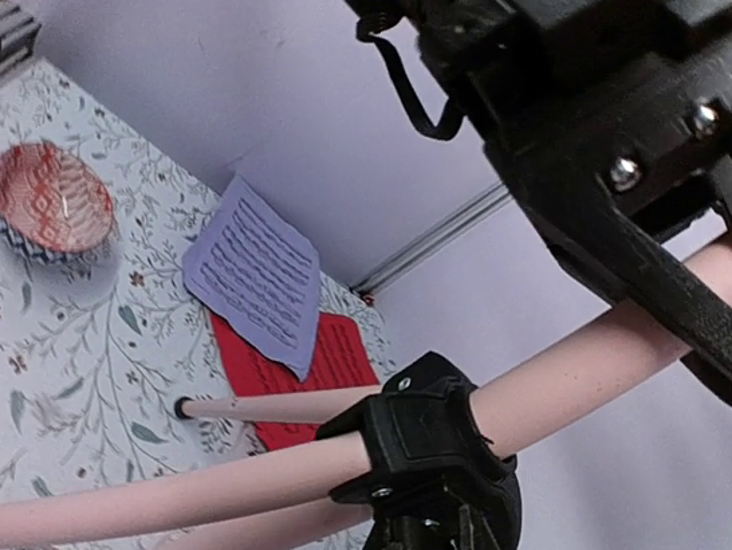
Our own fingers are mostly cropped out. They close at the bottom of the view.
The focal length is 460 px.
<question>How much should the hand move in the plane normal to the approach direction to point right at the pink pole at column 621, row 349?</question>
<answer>To center the pink pole at column 621, row 349 on the tool axis, the gripper moves 4.0 cm to the right and 3.9 cm up.</answer>
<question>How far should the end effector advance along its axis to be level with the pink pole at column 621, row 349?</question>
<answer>The remaining forward travel before the fingers are even with the pink pole at column 621, row 349 is 1.5 cm.</answer>
